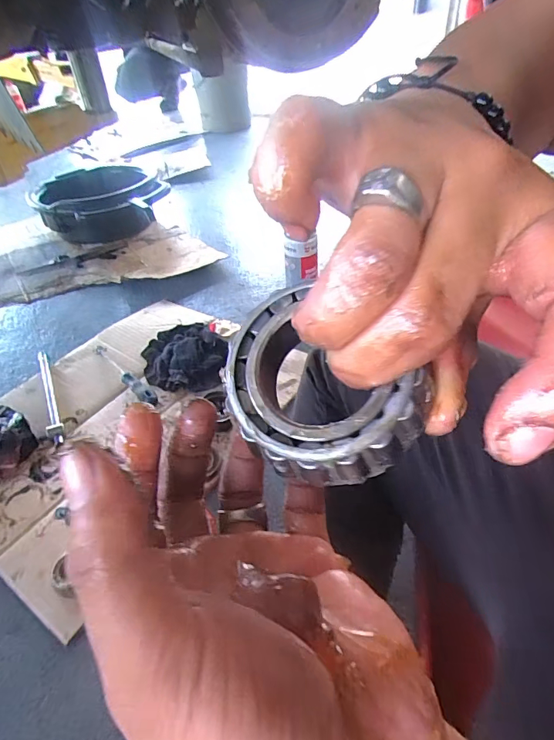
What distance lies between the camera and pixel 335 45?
2.350ft

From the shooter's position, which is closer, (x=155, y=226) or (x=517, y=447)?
(x=517, y=447)

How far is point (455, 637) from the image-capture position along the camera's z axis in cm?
42.2

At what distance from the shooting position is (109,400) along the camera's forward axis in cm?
79.2

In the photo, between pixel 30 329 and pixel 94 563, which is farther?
pixel 30 329

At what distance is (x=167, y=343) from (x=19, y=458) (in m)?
0.324

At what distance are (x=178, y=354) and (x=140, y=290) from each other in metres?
0.297

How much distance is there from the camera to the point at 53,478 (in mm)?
666

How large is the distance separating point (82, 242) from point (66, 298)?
304mm

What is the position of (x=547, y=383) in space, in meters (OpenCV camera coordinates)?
(0.061, 0.003, 0.098)

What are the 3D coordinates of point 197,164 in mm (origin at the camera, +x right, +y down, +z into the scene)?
(-372, -964, 2045)

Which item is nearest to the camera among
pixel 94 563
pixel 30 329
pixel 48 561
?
pixel 94 563

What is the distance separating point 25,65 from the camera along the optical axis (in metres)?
1.566

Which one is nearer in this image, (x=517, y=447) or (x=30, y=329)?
(x=517, y=447)

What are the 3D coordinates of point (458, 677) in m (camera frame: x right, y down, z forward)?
(0.168, 0.284, 0.403)

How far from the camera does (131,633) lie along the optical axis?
0.098 m

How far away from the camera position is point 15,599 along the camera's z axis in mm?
541

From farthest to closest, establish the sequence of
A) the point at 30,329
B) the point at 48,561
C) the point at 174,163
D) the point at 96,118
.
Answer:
the point at 174,163
the point at 30,329
the point at 96,118
the point at 48,561

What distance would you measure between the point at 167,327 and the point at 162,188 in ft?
1.887

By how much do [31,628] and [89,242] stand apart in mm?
1080

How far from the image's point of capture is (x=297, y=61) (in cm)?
72.5

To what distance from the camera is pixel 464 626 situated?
426 mm
